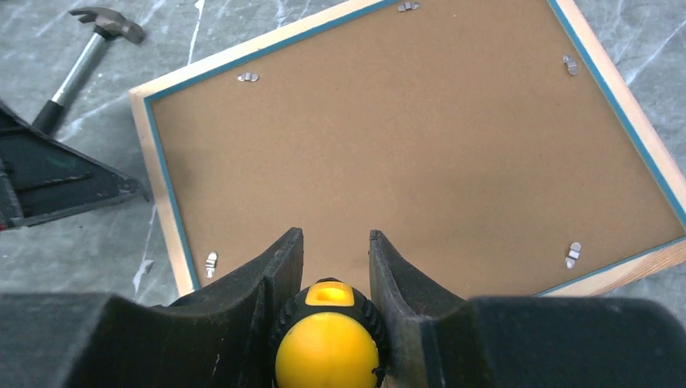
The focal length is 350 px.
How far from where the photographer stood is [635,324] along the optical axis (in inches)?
1.25

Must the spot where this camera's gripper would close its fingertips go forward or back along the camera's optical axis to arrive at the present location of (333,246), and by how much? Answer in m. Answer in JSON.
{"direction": "forward", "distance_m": 0.163}

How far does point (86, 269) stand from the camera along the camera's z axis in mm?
341

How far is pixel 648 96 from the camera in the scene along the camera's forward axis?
322 mm

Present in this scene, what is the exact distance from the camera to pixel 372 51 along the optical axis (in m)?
0.345

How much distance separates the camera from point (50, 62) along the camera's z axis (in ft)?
1.286

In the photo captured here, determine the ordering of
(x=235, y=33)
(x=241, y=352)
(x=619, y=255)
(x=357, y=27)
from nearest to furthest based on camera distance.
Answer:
(x=241, y=352) → (x=619, y=255) → (x=357, y=27) → (x=235, y=33)

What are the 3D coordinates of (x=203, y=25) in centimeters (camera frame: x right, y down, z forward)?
(-16.0, -18.3, 38.2)

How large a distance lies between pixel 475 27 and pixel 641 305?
0.364 m

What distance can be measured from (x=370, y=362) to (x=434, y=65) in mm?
309

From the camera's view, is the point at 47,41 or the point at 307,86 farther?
the point at 47,41

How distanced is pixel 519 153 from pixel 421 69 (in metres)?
0.120

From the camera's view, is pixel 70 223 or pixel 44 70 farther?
pixel 44 70

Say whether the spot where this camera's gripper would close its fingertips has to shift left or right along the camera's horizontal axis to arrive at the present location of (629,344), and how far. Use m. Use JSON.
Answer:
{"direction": "right", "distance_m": 0.030}

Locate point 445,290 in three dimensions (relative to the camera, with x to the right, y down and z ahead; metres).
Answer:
(0.023, 0.023, 0.083)

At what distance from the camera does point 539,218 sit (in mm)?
301

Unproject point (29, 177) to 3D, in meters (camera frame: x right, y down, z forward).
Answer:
(-0.219, -0.010, 0.237)

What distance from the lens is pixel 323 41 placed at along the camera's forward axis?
0.352 meters

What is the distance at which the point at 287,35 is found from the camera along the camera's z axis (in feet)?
1.167

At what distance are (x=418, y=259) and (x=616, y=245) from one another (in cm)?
17.0

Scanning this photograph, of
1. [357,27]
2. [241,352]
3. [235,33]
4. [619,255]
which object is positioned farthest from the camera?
[235,33]

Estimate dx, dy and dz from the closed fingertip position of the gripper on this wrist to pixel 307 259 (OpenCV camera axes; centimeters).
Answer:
(-3.1, 4.1, 16.3)

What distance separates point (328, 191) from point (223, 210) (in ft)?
0.329

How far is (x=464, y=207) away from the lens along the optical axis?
0.308 metres

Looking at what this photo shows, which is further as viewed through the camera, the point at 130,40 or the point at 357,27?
the point at 130,40

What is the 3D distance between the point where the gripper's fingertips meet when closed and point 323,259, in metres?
0.167

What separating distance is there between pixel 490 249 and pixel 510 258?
0.018 meters
